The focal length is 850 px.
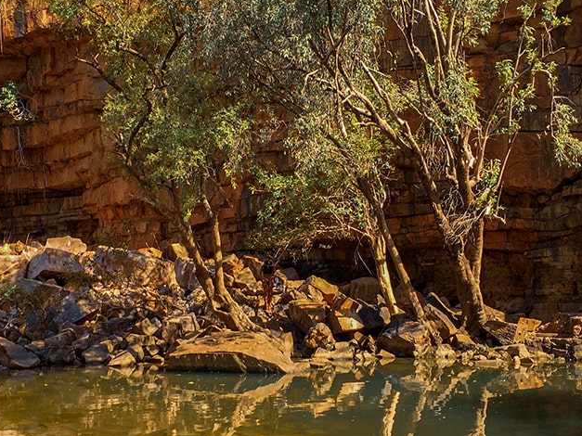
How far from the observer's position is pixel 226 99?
1766cm

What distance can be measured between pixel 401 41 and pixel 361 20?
8535mm

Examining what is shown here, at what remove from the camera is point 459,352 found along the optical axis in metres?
16.5

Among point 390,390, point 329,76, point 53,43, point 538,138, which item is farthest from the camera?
point 53,43

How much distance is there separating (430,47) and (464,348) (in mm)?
9193

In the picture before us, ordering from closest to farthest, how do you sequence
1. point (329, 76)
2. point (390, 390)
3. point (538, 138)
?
point (390, 390)
point (329, 76)
point (538, 138)

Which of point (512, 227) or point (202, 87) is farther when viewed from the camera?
point (512, 227)

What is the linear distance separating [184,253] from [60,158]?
7.46 m

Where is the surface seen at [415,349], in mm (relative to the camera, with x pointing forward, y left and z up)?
(16523, -2387, -2524)

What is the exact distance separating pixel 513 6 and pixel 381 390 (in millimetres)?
13131

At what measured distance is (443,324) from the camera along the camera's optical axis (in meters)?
17.6

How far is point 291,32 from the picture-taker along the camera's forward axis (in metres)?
15.0

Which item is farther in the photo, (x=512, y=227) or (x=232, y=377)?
(x=512, y=227)

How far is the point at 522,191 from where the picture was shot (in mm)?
21833

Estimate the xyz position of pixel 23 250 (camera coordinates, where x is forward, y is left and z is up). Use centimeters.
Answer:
(2579, 817, -98)

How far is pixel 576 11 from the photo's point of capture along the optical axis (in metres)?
21.8

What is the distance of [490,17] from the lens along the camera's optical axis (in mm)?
16646

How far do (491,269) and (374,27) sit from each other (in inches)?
366

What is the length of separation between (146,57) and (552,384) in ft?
33.3

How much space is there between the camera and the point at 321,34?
15049 mm

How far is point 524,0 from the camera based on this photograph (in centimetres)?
2167

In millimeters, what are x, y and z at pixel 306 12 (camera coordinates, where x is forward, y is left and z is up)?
(14714, -271, 3563)

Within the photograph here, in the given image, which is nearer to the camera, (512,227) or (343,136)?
(343,136)
